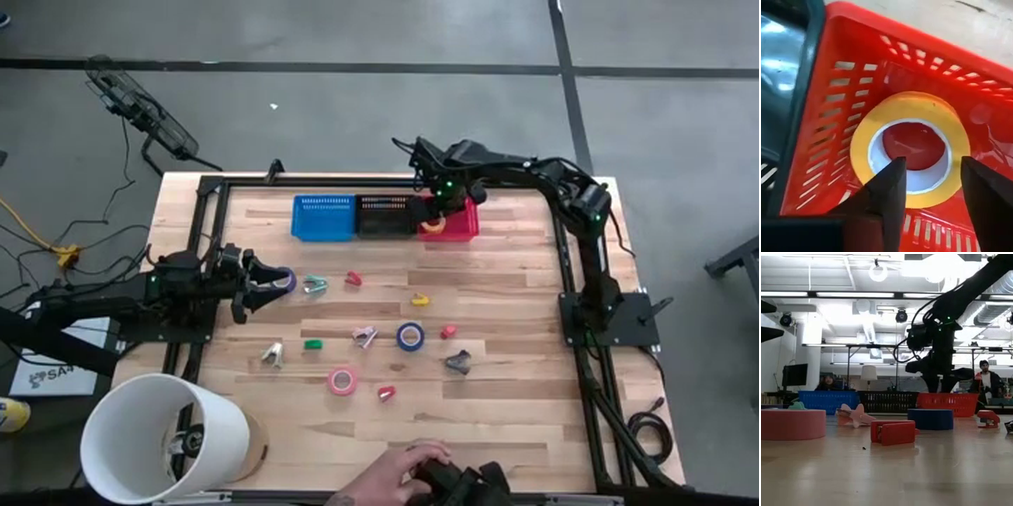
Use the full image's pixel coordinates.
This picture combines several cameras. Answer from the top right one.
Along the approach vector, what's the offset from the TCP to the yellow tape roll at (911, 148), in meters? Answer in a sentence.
The forward offset of the yellow tape roll at (911, 148) from the gripper's fingertips along the gripper's pointing direction is 0.028 meters.
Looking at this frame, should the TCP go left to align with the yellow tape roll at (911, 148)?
yep
